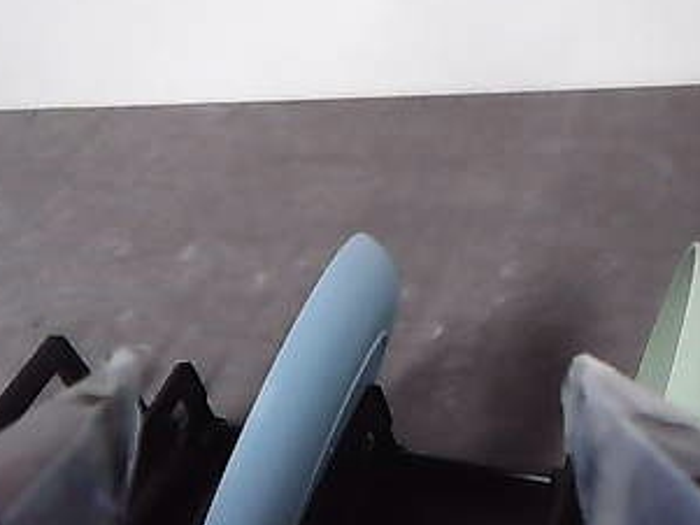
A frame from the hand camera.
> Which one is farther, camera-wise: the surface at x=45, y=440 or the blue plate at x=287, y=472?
the blue plate at x=287, y=472
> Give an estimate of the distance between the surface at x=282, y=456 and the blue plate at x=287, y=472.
approximately 0.8 cm
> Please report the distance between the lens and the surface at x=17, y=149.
approximately 100.5 cm
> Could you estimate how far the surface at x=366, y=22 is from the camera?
approximately 84.4 cm
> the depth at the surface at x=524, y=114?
approximately 80.4 cm
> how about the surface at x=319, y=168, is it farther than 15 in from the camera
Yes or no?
yes
